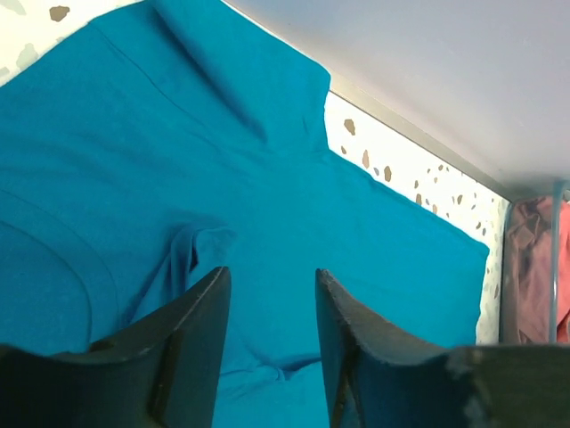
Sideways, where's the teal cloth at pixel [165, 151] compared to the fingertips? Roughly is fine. From here, 3in left.
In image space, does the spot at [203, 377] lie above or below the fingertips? The spot at [203, 377] appears below the fingertips in the image.
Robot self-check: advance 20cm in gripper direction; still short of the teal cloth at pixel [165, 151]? No
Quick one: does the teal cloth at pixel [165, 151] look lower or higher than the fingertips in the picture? The teal cloth at pixel [165, 151] is higher in the picture.
